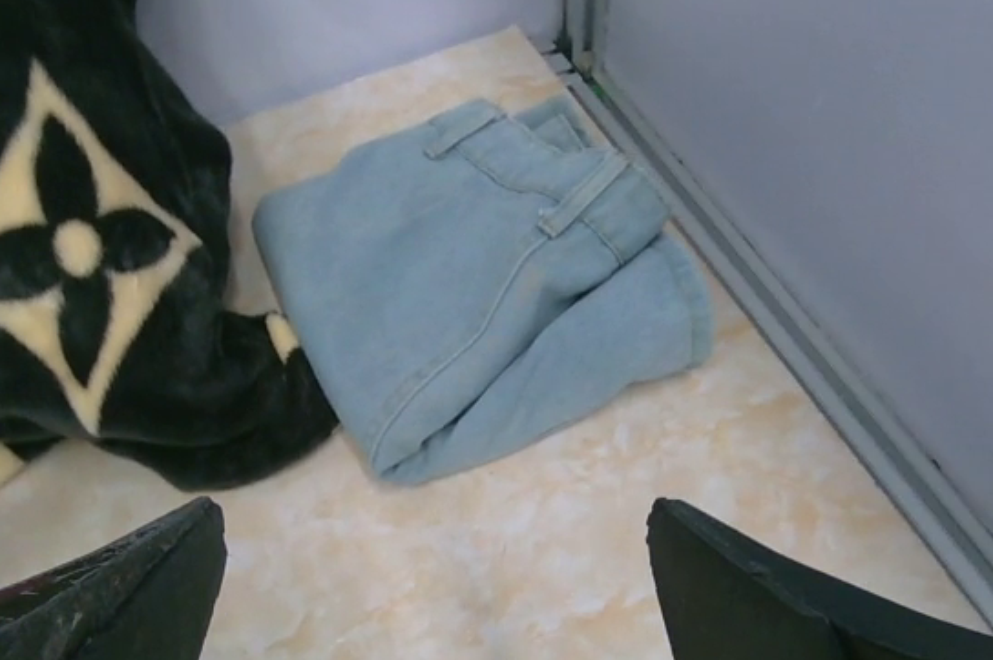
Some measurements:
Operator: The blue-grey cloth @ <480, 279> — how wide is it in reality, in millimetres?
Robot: About 204 millimetres, judging by the image.
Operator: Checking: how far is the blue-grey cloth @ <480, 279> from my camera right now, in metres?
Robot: About 0.388 metres.
